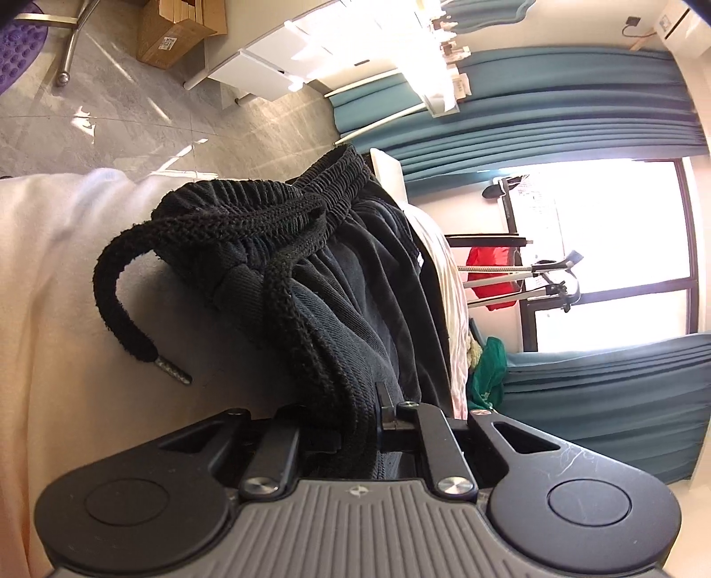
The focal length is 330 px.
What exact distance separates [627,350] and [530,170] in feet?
4.157

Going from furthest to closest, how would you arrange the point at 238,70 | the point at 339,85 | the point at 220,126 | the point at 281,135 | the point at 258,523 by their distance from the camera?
1. the point at 339,85
2. the point at 281,135
3. the point at 220,126
4. the point at 238,70
5. the point at 258,523

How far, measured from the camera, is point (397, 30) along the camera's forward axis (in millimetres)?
790

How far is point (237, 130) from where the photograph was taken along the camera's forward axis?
112.1 centimetres

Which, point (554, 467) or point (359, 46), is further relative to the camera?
point (359, 46)

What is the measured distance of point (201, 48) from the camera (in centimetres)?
89.0

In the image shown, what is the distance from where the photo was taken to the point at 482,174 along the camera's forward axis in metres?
1.735

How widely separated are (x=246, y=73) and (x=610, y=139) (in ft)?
6.431

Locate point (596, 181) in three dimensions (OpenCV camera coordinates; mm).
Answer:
(1573, -854, 1664)

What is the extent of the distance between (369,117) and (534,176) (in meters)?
1.133

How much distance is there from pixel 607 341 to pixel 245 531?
7.994ft

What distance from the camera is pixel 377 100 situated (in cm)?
178.0

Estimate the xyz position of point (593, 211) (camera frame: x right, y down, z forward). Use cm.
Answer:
(155.1, -65.5, 172.5)

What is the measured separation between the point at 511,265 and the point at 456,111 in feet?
3.102

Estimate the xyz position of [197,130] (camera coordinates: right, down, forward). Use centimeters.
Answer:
(-55.7, -62.1, 92.6)

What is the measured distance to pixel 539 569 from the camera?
1.39 inches

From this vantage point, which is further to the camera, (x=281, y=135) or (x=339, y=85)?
(x=339, y=85)

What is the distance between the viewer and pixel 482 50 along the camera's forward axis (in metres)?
1.469

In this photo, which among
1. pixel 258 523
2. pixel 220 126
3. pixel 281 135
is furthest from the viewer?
pixel 281 135

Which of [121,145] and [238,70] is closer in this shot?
[121,145]

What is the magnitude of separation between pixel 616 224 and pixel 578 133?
675mm

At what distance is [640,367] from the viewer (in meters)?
1.541

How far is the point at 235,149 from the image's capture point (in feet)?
3.635
